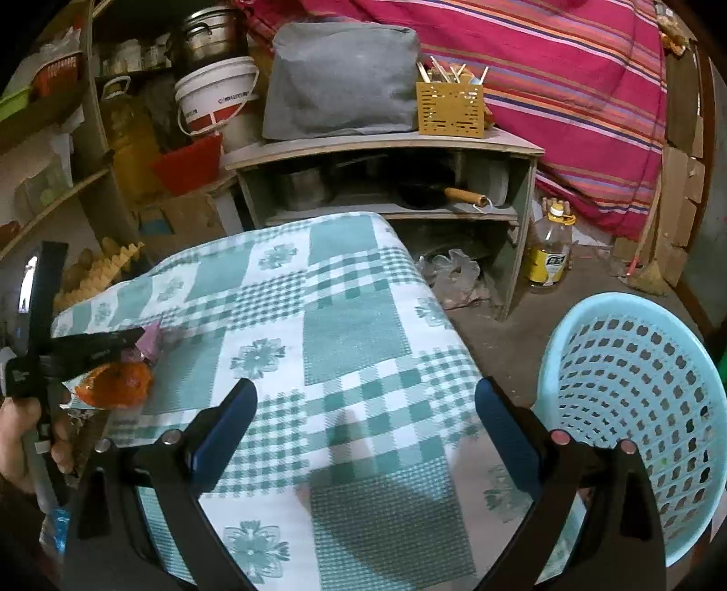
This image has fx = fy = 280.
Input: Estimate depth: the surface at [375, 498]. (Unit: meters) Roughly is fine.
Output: 0.13 meters
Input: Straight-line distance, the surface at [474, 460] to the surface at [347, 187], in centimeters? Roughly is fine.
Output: 85 centimeters
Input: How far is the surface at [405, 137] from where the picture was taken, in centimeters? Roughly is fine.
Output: 55 centimeters
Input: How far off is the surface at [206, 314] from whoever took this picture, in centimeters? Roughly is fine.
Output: 27 centimeters
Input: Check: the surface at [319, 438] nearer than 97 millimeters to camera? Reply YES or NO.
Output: NO
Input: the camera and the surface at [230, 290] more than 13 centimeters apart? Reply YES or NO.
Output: YES
